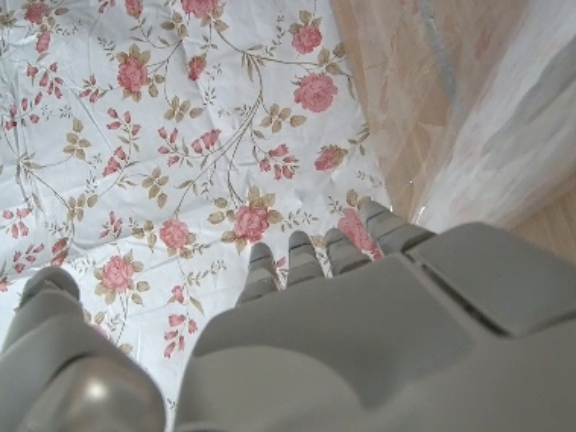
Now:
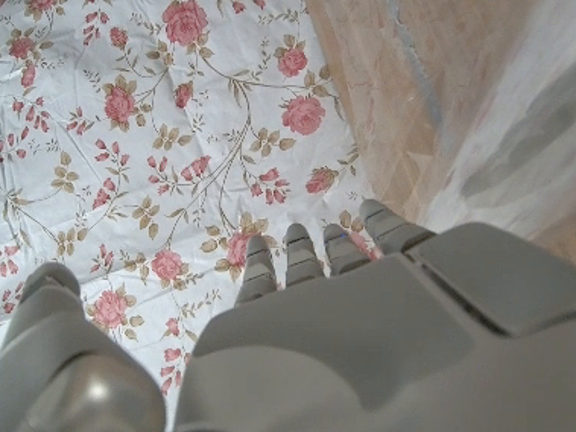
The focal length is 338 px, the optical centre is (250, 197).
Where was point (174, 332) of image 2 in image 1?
[178, 299]
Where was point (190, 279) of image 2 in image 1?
[197, 248]
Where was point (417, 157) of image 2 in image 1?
[429, 128]
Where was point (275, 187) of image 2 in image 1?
[284, 163]
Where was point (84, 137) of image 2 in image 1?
[96, 105]
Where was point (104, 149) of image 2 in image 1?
[115, 118]
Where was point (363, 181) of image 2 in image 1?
[372, 161]
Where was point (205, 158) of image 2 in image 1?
[216, 132]
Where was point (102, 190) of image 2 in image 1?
[113, 159]
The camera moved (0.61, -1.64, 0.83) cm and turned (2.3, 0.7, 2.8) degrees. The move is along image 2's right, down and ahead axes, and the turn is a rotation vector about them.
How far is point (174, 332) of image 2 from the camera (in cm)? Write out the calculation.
Same point in image 1: (178, 299)
Lens distortion: small, but non-square pixels can throw off triangulation
Depth by eye ~ 53.6 cm
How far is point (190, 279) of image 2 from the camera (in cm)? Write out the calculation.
Same point in image 1: (197, 248)
Lens distortion: small, but non-square pixels can throw off triangulation
Depth by eye ~ 53.9 cm
